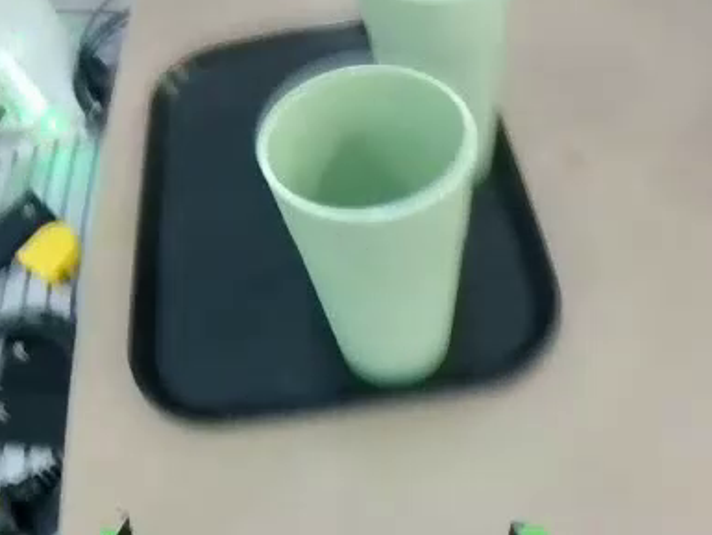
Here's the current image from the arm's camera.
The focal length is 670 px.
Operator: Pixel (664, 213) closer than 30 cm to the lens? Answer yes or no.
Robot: No.
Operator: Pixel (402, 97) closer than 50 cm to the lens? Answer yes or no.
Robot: Yes.
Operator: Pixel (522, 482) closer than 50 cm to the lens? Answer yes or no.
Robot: Yes.
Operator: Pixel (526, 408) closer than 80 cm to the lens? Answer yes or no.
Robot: Yes.
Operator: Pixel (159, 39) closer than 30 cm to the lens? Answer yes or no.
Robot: No.
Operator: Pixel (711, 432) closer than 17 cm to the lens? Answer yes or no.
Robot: No.
